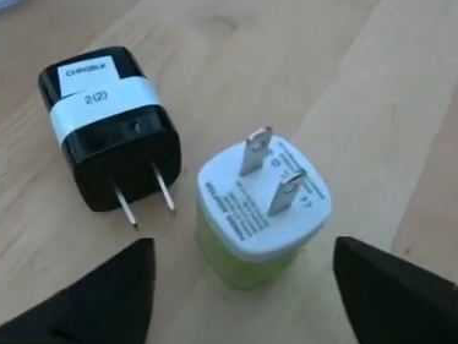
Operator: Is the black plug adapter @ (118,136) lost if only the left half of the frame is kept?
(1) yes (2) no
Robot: 2
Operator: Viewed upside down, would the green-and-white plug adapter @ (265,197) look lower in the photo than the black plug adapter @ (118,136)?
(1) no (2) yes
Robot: 1
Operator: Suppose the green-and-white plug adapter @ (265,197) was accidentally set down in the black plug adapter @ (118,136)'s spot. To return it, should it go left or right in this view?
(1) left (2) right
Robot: 2
